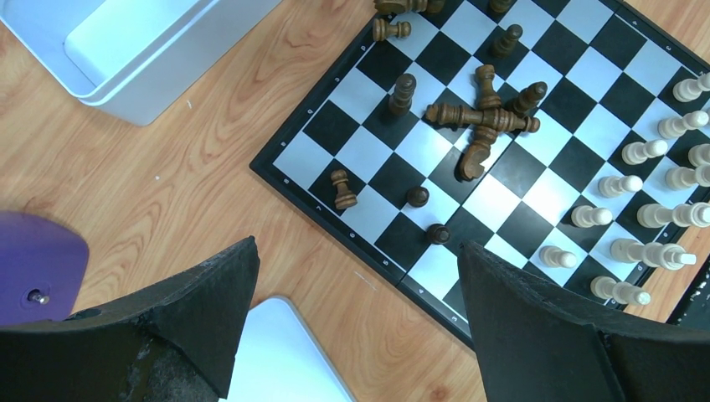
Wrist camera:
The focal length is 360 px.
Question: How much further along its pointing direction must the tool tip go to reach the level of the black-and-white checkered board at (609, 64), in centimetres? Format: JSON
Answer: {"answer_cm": 17.4}

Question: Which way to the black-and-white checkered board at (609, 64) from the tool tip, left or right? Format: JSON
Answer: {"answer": "right"}

